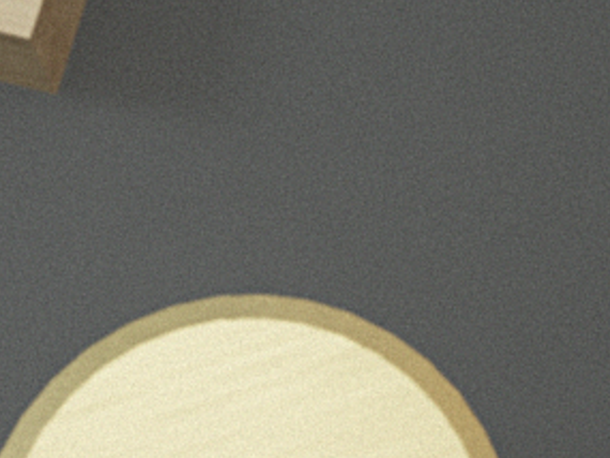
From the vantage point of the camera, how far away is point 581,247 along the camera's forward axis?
281 millimetres

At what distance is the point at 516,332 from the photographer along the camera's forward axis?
27.5 cm

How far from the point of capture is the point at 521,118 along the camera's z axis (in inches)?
11.41

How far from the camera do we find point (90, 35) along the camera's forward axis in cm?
29.4

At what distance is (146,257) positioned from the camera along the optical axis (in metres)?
0.279

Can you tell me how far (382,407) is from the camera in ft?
0.487

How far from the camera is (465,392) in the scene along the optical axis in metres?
0.272

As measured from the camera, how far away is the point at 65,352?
0.895 feet
